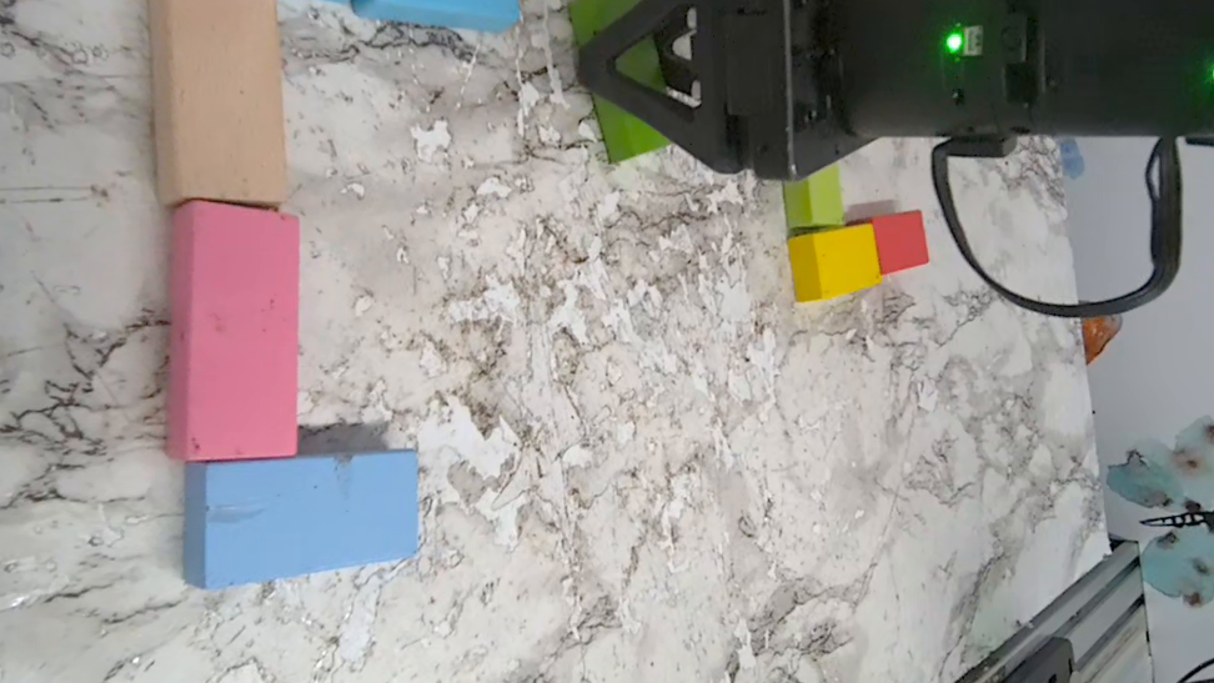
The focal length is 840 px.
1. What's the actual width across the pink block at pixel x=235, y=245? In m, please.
Maybe 0.030 m.
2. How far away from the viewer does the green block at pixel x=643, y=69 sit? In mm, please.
Looks like 305 mm.
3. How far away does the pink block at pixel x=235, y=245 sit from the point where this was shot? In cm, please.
About 21.3 cm from the camera.
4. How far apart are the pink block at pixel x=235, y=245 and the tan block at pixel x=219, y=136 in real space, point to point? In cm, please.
Estimated: 2.7 cm.
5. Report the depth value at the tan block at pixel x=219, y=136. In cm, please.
It's roughly 21.6 cm from the lens.
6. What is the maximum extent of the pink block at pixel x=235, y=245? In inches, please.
Best guess, 2.4 in.
